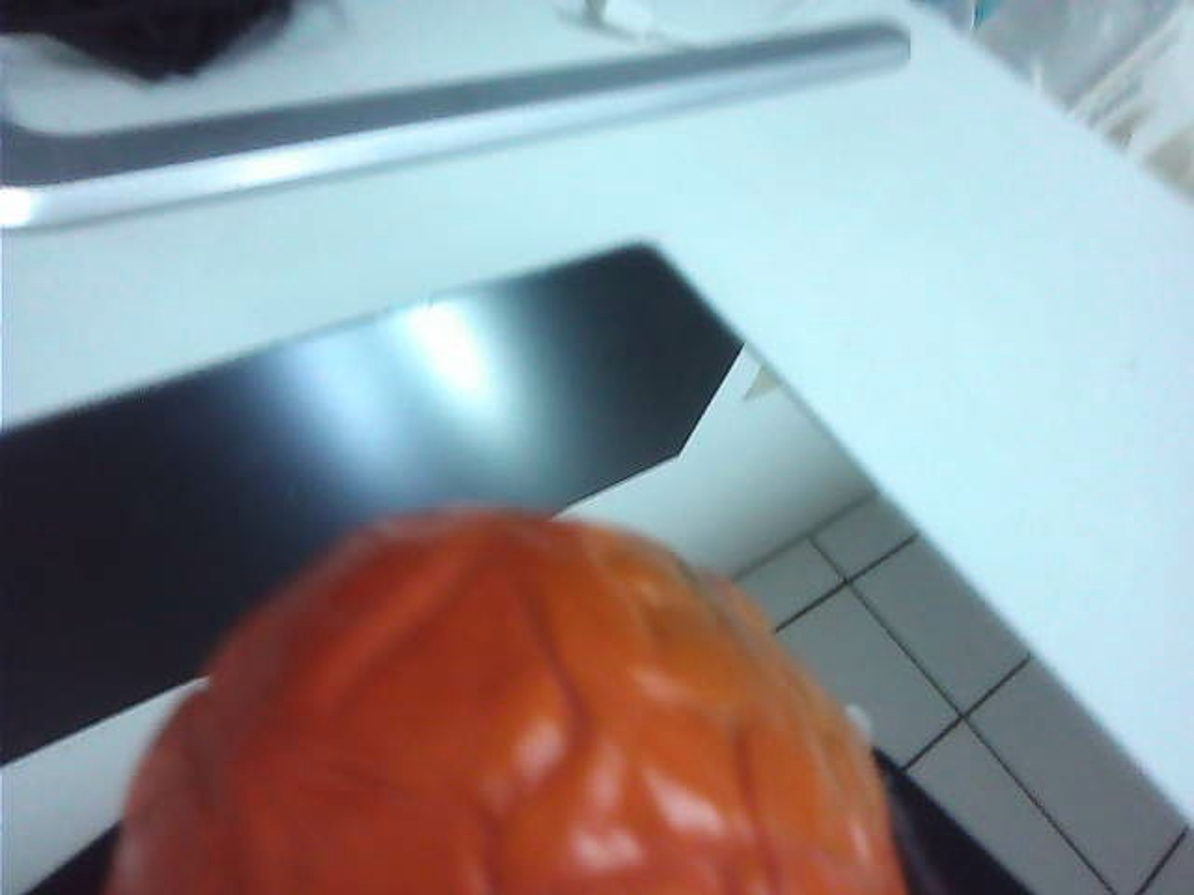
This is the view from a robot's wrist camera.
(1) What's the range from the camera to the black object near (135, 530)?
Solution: 14.0 cm.
